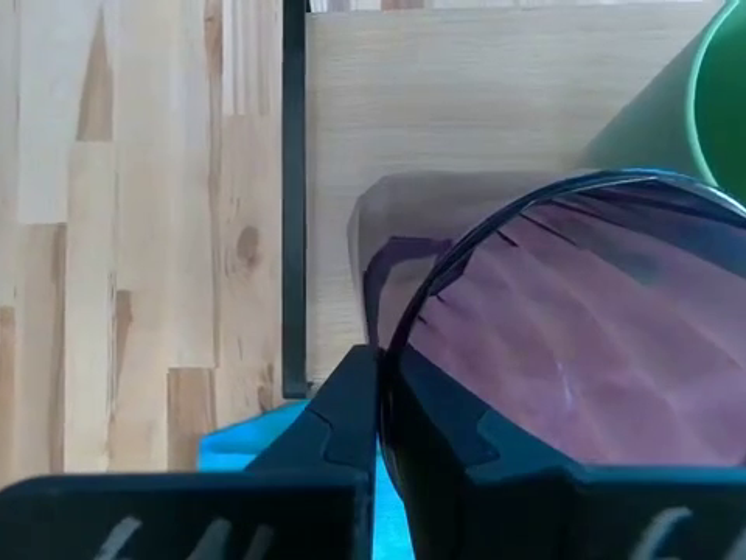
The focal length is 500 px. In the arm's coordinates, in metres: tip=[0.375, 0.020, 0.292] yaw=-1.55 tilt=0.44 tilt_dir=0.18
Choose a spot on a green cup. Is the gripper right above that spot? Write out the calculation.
Green cup: pixel (721, 123)
Going straight down, the gripper lands at: (379, 333)
Error right in the picture ~ 0.143 m
Error up in the picture ~ 0.093 m
Picture right, in the arm's axes = (cos(yaw), sin(yaw)) = (cos(-1.55), sin(-1.55)) = (0.021, -1.000)
Picture up, in the arm's axes = (-sin(yaw), cos(yaw)) = (1.000, 0.021)
Move = error right * picture right + error up * picture up = 0.143 * (0.021, -1.000) + 0.093 * (1.000, 0.021) = (0.096, -0.141) m
Target = tip + move = (0.375, 0.020) + (0.096, -0.141) = (0.471, -0.121) m
Length of the move = sqrt(0.096**2 + (-0.141)**2) = 0.171 m
Lined up (within 0.02 m)? 0.171 >= 0.02, so no
